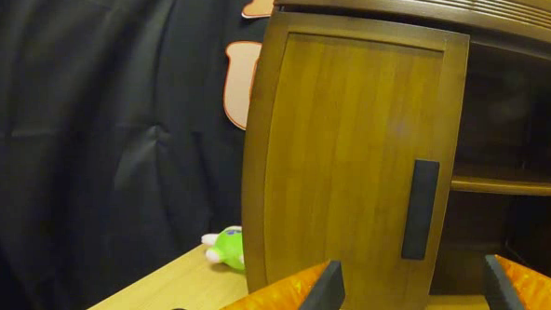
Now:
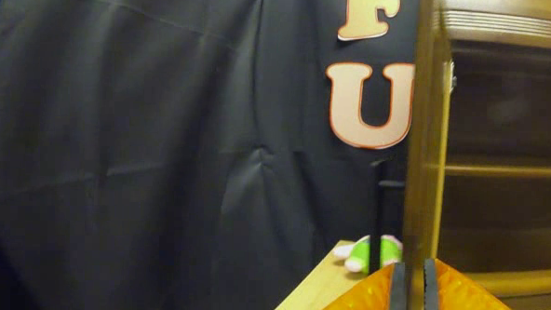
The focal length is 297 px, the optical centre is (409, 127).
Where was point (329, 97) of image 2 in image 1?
[225, 76]
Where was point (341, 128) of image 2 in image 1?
[232, 109]
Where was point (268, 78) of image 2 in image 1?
[173, 55]
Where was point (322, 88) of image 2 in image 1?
[221, 67]
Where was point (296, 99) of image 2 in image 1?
[196, 77]
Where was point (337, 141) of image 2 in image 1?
[227, 123]
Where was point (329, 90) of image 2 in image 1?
[226, 69]
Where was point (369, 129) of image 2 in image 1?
hidden
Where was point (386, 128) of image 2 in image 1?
hidden
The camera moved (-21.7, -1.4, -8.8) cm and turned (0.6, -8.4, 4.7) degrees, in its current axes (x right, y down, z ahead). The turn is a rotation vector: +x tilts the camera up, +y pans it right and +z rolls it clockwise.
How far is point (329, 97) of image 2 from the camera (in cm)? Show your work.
In image 1: (225, 76)
Lens distortion: too large to triangulate
Depth: about 102.4 cm
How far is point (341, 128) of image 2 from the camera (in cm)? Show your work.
In image 1: (232, 109)
Lens distortion: too large to triangulate
Depth: about 101.1 cm
